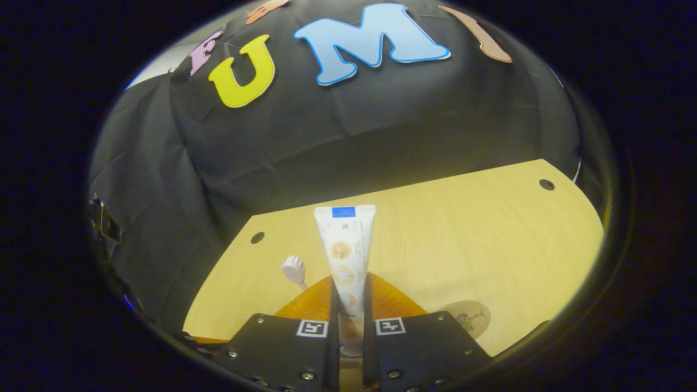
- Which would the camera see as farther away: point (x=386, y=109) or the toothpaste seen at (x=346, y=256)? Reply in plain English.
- From the camera's viewpoint, the farther of point (x=386, y=109) and the toothpaste seen at (x=346, y=256) is point (x=386, y=109).
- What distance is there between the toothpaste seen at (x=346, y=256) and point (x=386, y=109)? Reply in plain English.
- The real-world distance between the toothpaste seen at (x=346, y=256) and point (x=386, y=109) is approximately 0.398 meters.
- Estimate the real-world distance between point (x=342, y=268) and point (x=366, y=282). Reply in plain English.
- Between point (x=342, y=268) and point (x=366, y=282), the distance is 0.029 meters.
